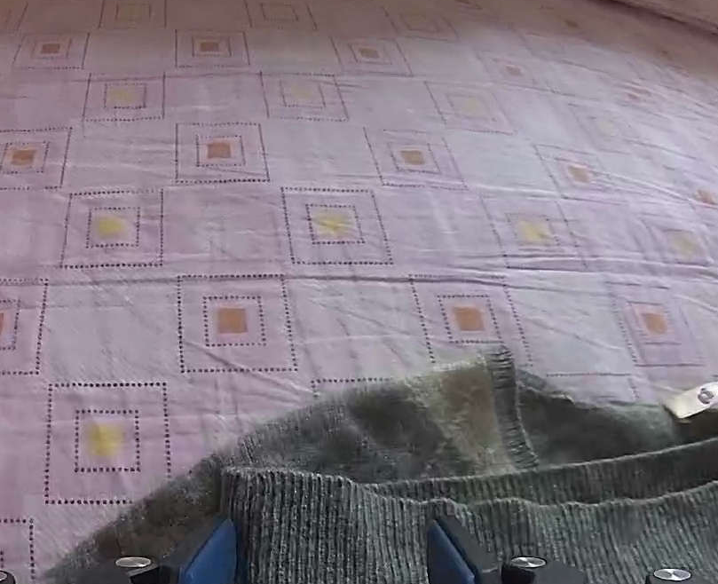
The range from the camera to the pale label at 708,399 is 8.6 inches.
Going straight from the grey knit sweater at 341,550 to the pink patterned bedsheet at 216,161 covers 6.6 inches.
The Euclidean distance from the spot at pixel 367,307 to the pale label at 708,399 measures 5.1 inches.
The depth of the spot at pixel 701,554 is 6.5 inches.
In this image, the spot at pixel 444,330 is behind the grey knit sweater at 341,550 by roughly 3.1 inches.
